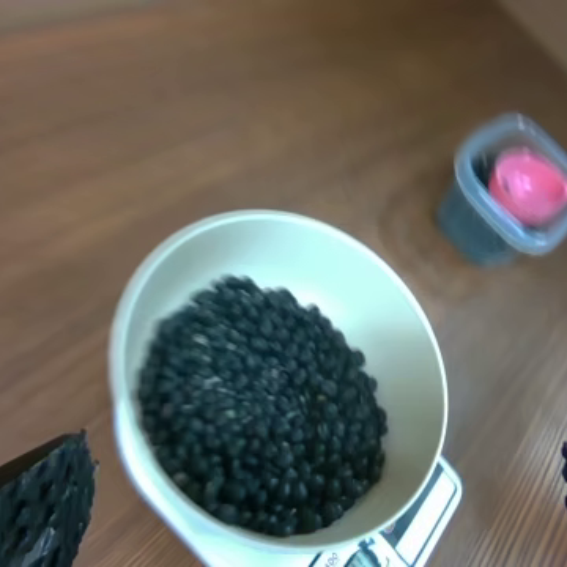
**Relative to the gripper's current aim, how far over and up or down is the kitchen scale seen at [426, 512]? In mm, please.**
right: 55 millimeters, down: 207 millimeters

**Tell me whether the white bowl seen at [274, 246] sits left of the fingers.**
yes

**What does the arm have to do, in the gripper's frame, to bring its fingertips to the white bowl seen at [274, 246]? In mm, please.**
left: 38 millimeters, down: 35 millimeters, forward: 198 millimeters

